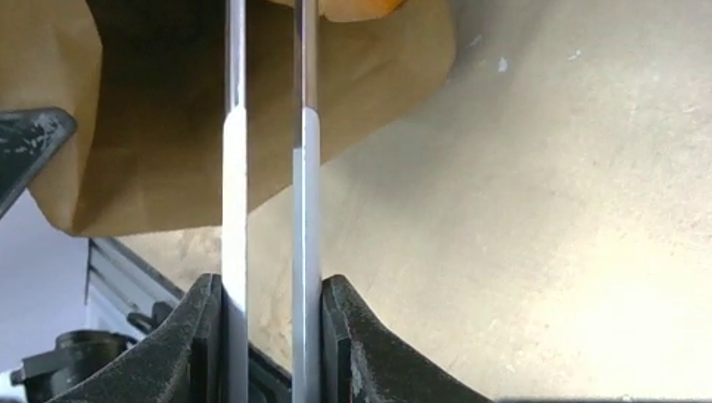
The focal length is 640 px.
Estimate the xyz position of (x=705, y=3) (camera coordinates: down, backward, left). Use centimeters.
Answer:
(-7.4, -25.7, -13.1)

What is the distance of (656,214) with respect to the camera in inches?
10.69

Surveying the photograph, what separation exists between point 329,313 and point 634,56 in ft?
0.70

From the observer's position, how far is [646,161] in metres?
0.27

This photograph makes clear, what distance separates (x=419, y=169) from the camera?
36.5 cm

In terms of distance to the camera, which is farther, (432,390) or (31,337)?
(31,337)

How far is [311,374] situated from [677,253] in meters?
0.20

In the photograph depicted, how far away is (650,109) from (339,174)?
19.3 cm

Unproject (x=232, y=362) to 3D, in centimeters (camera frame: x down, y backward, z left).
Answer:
(3.1, -11.9, 2.4)

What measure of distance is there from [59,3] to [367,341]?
0.689ft

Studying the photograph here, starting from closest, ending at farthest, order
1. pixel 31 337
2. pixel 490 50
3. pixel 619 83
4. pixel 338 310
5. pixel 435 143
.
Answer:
1. pixel 338 310
2. pixel 619 83
3. pixel 490 50
4. pixel 435 143
5. pixel 31 337

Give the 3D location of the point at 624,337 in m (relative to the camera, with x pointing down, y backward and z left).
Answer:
(0.058, -0.282, -0.113)

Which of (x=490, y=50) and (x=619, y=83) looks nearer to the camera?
(x=619, y=83)

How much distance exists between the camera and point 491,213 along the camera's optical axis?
33.0 centimetres

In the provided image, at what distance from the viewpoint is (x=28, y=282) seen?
706 mm

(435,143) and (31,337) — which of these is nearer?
(435,143)

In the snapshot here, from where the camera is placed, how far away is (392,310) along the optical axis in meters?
0.38

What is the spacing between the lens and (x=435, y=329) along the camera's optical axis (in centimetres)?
35.8

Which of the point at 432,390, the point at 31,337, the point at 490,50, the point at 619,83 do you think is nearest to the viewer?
the point at 432,390

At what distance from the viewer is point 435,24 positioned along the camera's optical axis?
30.2 cm

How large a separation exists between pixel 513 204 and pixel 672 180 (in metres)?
0.07

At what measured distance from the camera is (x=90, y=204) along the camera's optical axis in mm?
276

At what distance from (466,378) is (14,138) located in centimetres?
25.1
